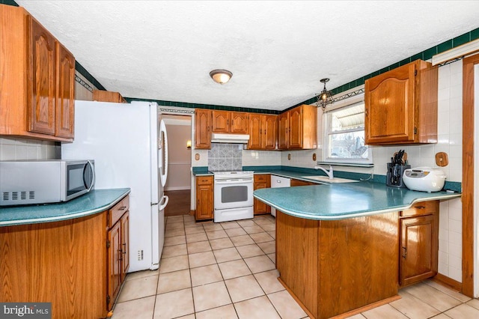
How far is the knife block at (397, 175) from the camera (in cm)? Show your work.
Edges: (398, 163), (398, 187)
Actual size ≈ 26.2 cm
Apparent size = 187 − 163 = 24 px
Focal length ≈ 200 px
Distance = focal length × actual size / apparent size = 200 × 26.2 / 24 = 218.3 cm
